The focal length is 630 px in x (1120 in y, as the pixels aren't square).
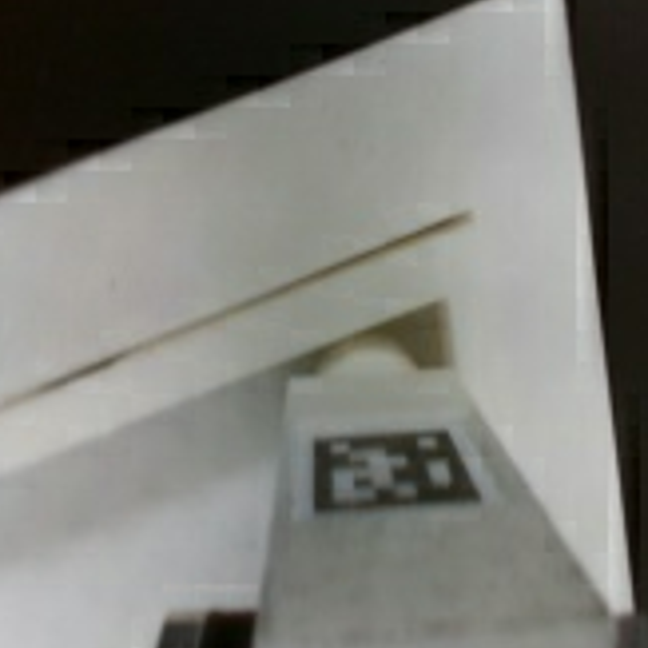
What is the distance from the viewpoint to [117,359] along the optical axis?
0.119m

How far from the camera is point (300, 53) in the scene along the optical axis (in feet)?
0.460

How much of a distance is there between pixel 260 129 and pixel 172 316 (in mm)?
25

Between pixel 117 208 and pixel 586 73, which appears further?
pixel 586 73

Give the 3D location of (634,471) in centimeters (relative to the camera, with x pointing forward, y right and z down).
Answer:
(14.2, 7.2, 1.9)

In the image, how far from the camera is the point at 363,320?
115 millimetres

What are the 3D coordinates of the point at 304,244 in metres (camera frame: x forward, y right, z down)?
(0.115, -0.004, -0.008)

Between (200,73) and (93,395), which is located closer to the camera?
(93,395)

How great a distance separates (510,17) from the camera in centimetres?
11.1

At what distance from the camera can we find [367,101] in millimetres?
113

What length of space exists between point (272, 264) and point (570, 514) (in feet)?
0.202

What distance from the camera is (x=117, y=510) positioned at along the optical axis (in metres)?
0.147

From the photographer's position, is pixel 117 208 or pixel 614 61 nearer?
pixel 117 208

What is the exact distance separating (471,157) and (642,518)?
70 millimetres

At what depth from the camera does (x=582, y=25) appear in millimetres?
136

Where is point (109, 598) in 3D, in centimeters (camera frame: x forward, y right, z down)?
(14.9, -4.9, 3.6)

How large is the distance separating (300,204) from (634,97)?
79 millimetres

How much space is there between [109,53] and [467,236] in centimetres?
8.3

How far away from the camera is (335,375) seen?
120 millimetres

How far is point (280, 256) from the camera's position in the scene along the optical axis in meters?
0.115

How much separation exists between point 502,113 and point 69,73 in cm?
9.4
